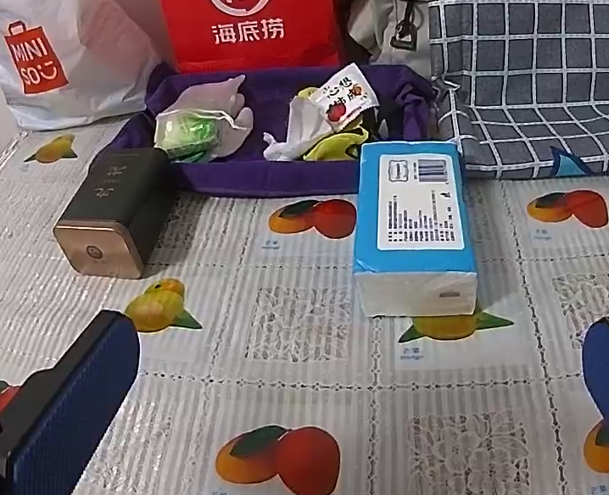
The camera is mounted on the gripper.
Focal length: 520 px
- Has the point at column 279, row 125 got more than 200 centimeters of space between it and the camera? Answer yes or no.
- no
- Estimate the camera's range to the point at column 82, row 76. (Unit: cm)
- That's 61.0 centimeters.
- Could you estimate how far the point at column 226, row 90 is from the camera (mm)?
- It's 601 millimeters away.
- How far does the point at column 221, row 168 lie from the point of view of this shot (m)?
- About 0.515 meters.
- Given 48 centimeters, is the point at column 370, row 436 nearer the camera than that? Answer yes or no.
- yes
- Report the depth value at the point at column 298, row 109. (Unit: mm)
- It's about 513 millimeters away.
